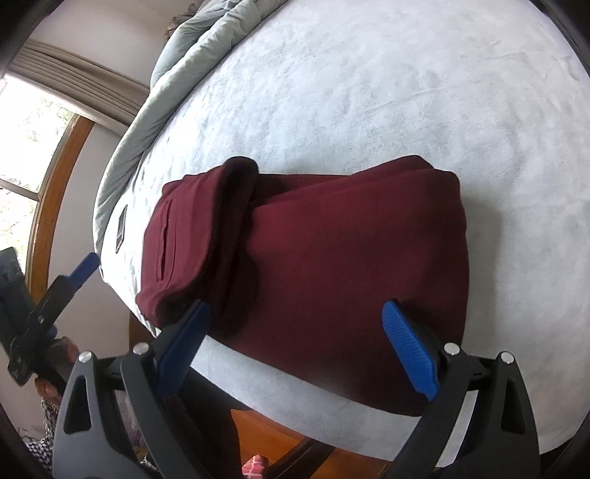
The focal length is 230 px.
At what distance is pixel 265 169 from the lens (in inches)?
10.84

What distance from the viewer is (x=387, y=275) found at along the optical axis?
0.421 ft

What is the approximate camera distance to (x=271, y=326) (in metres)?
0.165

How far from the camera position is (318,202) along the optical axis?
0.525 ft

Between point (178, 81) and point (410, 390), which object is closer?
point (410, 390)

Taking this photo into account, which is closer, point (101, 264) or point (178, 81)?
point (178, 81)

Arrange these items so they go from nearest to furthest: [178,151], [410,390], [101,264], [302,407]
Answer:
[410,390], [302,407], [178,151], [101,264]

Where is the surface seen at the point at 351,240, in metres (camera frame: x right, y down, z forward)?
(0.034, -0.002, 0.142)

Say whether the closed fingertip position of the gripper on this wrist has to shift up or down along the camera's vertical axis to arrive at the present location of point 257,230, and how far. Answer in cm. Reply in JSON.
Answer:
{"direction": "up", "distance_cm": 4.8}

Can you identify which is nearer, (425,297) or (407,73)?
(425,297)

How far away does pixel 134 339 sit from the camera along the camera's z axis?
1.214 metres

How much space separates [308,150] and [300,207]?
109mm

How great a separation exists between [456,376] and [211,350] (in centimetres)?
27.8

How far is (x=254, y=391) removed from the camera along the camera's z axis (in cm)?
21.0

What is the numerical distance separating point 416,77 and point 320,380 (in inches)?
12.42

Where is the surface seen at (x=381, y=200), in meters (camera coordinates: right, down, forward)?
(0.052, -0.027, 0.133)

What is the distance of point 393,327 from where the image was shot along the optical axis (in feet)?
0.342

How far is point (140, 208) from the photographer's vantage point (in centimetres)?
50.5

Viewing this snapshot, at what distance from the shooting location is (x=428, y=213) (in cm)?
11.7

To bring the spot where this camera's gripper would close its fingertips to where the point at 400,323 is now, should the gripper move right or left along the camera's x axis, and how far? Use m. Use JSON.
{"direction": "right", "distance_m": 0.049}

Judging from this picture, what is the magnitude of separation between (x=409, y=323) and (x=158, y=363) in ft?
0.350

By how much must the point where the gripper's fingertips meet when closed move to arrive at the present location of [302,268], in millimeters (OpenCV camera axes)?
(2, -20, 30)

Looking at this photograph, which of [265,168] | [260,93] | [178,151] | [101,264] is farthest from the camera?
[101,264]

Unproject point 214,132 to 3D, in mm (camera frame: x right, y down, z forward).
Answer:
(-164, -222, 393)

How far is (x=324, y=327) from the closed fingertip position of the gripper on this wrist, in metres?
0.029

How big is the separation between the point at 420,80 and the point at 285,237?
0.755 ft

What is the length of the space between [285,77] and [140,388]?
0.443m
